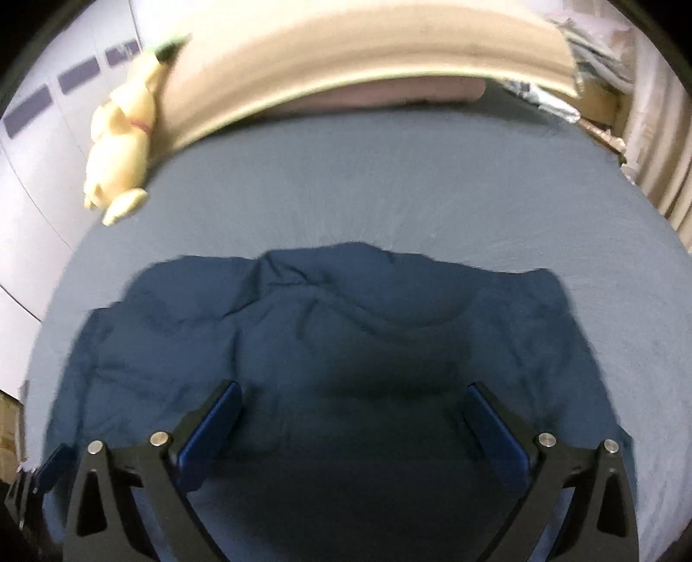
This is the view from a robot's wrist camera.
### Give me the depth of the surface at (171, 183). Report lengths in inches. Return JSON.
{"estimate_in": 14.0}

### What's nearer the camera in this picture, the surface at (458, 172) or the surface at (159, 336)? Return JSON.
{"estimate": "surface at (159, 336)"}

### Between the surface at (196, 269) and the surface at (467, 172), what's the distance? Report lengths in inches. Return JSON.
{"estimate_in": 13.2}

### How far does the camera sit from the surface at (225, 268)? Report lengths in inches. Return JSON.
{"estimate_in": 7.9}

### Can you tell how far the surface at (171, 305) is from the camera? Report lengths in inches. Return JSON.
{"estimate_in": 7.2}

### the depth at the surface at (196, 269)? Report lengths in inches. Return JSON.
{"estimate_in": 7.9}

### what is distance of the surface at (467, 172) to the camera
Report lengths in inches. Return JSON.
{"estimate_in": 11.6}

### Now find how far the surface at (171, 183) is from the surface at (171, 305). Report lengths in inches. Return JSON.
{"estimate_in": 12.5}

